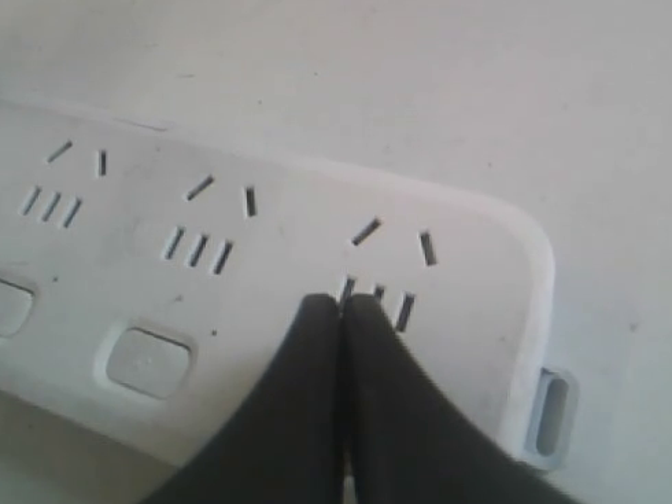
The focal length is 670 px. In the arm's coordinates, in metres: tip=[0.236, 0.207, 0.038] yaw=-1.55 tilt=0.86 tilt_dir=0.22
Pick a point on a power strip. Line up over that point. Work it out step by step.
Power strip: at (111, 269)
Spot straight below the gripper: (353, 396)
Error right in the image: about -0.044 m
Error up in the image: about 0.020 m
Image right, in the arm's axes = (cos(yaw), sin(yaw)) = (cos(-1.55), sin(-1.55)) = (0.021, -1.000)
Image up, in the arm's axes = (-sin(yaw), cos(yaw)) = (1.000, 0.021)
Move = error right * image right + error up * image up = -0.044 * (0.021, -1.000) + 0.020 * (1.000, 0.021) = (0.019, 0.044) m
Goal = tip + move = (0.236, 0.207) + (0.019, 0.044) = (0.255, 0.251) m
Distance to move = sqrt(0.019^2 + 0.044^2) = 0.048 m
Lined up to begin with (within 0.02 m)? 0.048 >= 0.02, so no
